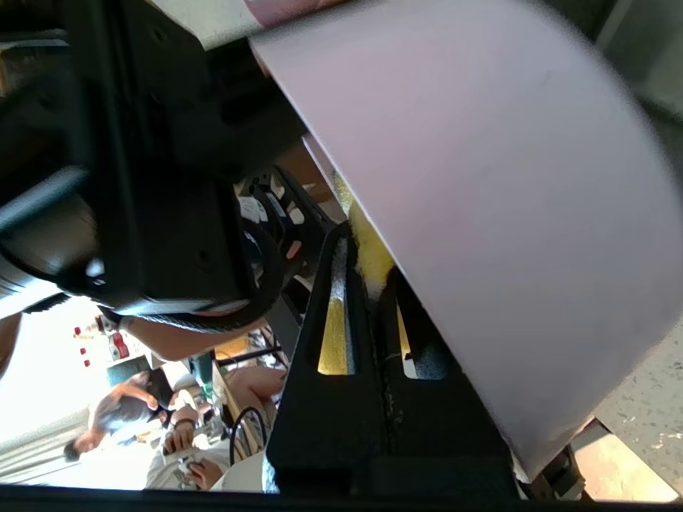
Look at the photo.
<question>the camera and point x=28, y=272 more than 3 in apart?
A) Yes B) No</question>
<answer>A) Yes</answer>
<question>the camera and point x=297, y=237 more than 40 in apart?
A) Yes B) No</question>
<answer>B) No</answer>
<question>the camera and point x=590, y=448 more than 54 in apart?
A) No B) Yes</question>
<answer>A) No</answer>
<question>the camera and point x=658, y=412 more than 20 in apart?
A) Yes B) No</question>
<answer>B) No</answer>
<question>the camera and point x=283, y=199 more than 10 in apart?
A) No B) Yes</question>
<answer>B) Yes</answer>
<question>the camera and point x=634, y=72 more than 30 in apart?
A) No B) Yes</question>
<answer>A) No</answer>
